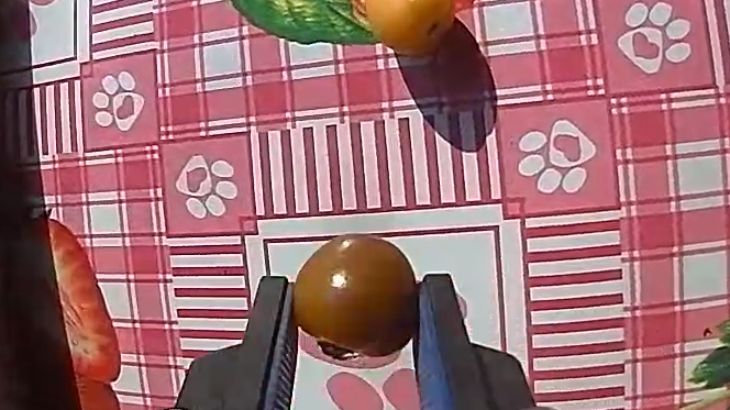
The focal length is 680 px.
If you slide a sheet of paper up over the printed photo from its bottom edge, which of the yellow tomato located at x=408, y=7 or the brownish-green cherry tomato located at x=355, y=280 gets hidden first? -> The brownish-green cherry tomato.
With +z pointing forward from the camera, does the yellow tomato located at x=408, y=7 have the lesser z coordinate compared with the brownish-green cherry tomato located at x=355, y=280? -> No.
